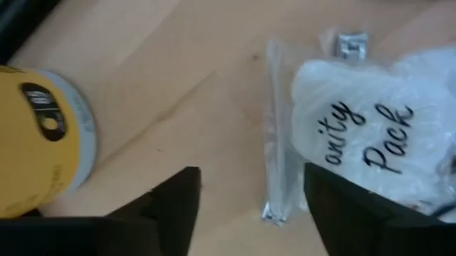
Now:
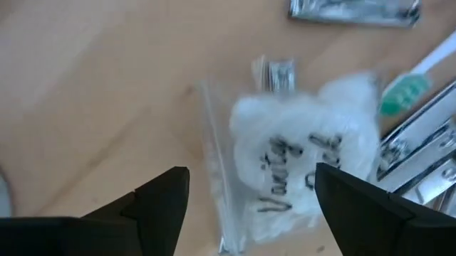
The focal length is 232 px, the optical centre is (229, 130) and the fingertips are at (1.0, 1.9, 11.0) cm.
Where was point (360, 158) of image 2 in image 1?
[433, 137]
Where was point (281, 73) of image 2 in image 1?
[351, 45]
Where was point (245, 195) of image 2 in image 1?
[297, 162]
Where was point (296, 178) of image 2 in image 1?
[354, 149]
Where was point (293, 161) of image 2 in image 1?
[354, 129]
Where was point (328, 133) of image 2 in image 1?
[397, 103]
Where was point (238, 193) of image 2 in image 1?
[290, 159]
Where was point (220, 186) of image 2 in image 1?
[272, 150]
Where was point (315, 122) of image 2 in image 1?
[382, 91]
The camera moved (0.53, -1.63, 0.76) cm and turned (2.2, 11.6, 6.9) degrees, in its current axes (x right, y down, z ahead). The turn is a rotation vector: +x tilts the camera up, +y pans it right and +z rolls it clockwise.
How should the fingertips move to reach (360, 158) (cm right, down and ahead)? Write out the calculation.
Match in image 1: (433, 137)
Lens distortion: small
With the camera's turn undone = (433, 137) rotated by (-2.2, -11.6, -6.9) degrees = (362, 126)
Disparity in y = 126 - 158 = -32 px
Pixels from centre = 126 - 130 = -4 px
Depth = (focal length * move down - pixels from centre * move ahead) / disparity = (232 * (-1.63) - (-4) * 0.76) / (-32) = (-378.16 - (-3.04)) / (-32) = -375.12 / (-32) = 11.7 cm
Right of the camera = (x - centre x) * depth / focal length = (360 - 229) * 11.7 / 232 = 6.6 cm
Down from the camera = (y - centre y) * depth / focal length = (158 - 130) * 11.7 / 232 = 1.4 cm
From the fingertips = (right, down, depth) - fingertips = (6.6, 1.4, 11.7) - (1.0, 1.9, 11.0) = (5.6, -0.5, 0.7) cm
Would closing now pinch that exact spot? no
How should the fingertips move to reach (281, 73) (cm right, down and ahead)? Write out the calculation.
Match in image 1: (351, 45)
Lens distortion: small
With the camera's turn undone = (351, 45) rotated by (-2.2, -11.6, -6.9) degrees = (286, 51)
Disparity in y = 51 - 73 = -22 px
Pixels from centre = 51 - 130 = -79 px
Depth = (focal length * move down - pixels from centre * move ahead) / disparity = (232 * (-1.63) - (-79) * 0.76) / (-22) = (-378.16 - (-60.04)) / (-22) = -318.12 / (-22) = 14.5 cm
Right of the camera = (x - centre x) * depth / focal length = (281 - 229) * 14.5 / 232 = 3.2 cm
Down from the camera = (y - centre y) * depth / focal length = (73 - 130) * 14.5 / 232 = -3.6 cm
From the fingertips = (right, down, depth) - fingertips = (3.2, -3.6, 14.5) - (1.0, 1.9, 11.0) = (2.2, -5.5, 3.5) cm
Would closing now pinch that exact spot? no
